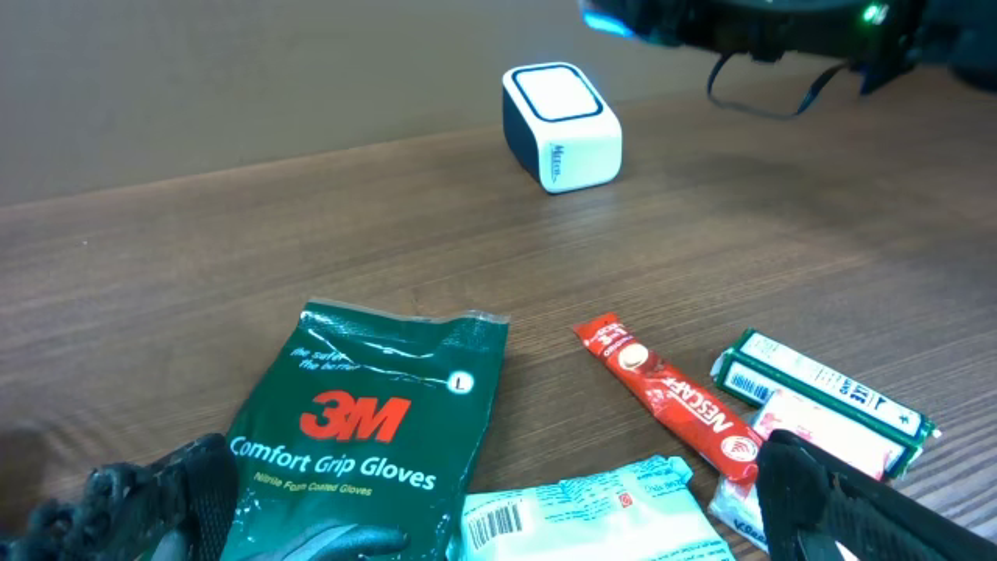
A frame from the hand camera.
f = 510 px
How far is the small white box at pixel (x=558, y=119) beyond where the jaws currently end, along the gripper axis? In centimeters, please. Approx. 41.5 centimeters.
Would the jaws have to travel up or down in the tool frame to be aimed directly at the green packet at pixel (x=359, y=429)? Move the gripper down.
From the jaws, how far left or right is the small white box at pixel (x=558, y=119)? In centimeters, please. That's 5.3 centimeters right.
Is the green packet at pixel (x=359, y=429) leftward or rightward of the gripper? Pretty sure it's left.
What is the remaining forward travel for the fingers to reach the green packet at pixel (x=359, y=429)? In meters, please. 0.127 meters or so.
